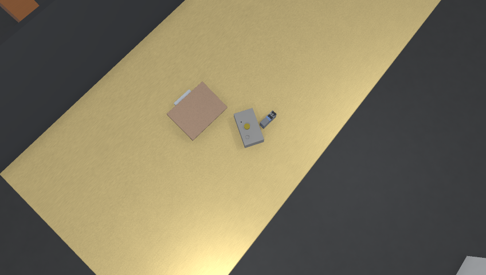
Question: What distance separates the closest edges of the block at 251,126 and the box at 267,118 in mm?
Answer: 7

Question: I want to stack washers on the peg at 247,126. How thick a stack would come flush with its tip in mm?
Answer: 7

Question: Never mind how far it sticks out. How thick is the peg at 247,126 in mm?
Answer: 21

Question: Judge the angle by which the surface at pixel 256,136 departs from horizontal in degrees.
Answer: 0

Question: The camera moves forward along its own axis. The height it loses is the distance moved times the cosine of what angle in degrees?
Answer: 17

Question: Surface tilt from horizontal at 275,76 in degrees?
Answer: 0

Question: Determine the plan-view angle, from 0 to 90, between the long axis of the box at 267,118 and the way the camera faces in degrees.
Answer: 48

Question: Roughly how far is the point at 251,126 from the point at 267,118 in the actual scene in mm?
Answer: 65

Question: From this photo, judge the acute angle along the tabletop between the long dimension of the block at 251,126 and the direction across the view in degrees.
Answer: 72

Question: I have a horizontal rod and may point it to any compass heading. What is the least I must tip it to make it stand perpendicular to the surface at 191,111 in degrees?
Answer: 74

